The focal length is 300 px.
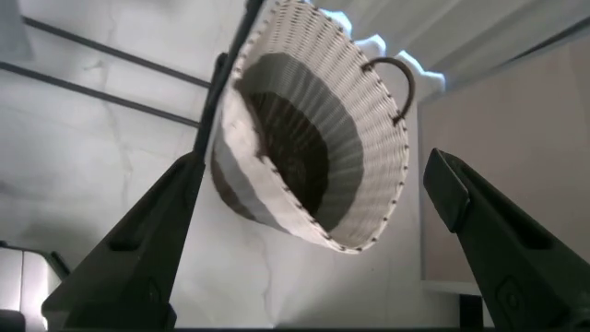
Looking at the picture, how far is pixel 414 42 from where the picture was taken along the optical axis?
1.295m

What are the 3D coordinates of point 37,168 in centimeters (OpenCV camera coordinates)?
(-63.4, 1.1, 72.4)

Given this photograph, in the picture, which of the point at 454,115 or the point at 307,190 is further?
the point at 454,115

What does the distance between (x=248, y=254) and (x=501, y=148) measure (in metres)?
0.921

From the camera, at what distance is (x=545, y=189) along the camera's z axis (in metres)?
0.878

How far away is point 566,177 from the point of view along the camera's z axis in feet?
2.769

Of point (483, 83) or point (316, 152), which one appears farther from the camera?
point (483, 83)

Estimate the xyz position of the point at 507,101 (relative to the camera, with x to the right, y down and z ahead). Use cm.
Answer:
(75.8, -22.1, 105.7)

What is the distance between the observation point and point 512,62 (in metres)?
1.098

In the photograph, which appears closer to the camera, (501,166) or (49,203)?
(49,203)

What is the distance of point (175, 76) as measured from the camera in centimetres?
92.9

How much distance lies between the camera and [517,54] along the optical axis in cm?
126.9

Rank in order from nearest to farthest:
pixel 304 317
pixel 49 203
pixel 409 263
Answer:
pixel 49 203 < pixel 304 317 < pixel 409 263

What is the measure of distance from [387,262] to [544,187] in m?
0.539

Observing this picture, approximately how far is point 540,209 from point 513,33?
2.439ft

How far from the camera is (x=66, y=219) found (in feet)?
2.376

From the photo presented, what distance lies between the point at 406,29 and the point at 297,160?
30.87 inches

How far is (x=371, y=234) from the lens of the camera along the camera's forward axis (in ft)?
1.846

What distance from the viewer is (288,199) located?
51.3 cm

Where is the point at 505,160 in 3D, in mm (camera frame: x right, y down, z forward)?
(711, -10, 1000)

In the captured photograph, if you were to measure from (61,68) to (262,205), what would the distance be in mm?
685

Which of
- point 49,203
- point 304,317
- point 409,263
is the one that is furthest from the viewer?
point 409,263

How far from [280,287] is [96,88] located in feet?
2.565
